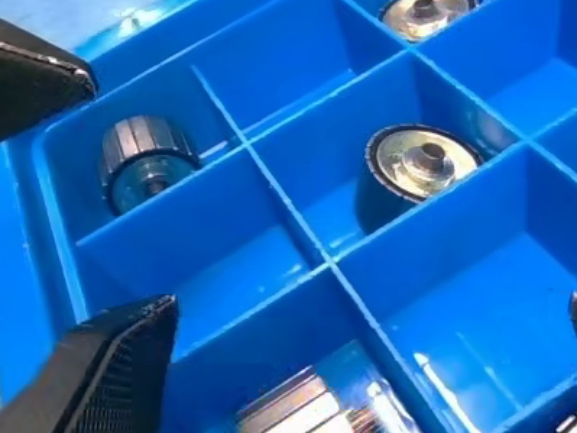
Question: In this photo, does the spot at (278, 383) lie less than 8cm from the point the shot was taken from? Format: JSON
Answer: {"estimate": false}

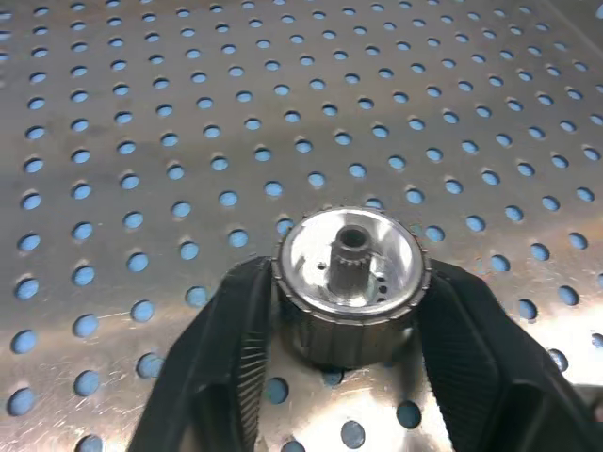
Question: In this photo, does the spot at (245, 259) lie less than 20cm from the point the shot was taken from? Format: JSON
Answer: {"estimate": true}

